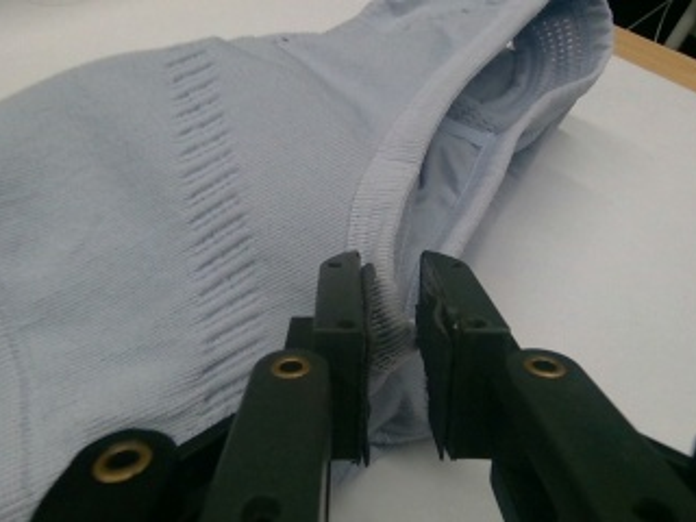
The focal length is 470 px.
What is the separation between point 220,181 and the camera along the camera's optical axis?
12.8 cm

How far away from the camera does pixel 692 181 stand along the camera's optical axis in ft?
0.793

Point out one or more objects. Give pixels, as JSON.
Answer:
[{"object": "ribbed edge band", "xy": [386, 185]}]

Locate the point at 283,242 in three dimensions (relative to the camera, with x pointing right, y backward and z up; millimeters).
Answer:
(-17, -123, 5)

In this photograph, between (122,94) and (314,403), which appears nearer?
(314,403)

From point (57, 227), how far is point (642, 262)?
8.66 inches

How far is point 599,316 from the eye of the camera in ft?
0.605

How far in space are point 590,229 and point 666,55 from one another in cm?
25.7

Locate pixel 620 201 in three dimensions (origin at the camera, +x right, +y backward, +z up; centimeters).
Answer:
(13.2, -22.7, 2.9)

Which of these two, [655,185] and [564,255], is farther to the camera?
[655,185]

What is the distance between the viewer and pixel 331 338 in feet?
0.240

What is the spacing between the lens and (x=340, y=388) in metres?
0.074

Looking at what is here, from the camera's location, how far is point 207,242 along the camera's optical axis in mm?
120

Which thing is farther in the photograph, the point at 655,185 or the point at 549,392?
the point at 655,185

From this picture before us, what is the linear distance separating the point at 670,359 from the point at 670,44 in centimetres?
157.8

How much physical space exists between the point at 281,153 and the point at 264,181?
13 millimetres

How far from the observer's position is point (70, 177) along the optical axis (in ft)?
0.433

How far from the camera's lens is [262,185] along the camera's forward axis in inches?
5.06
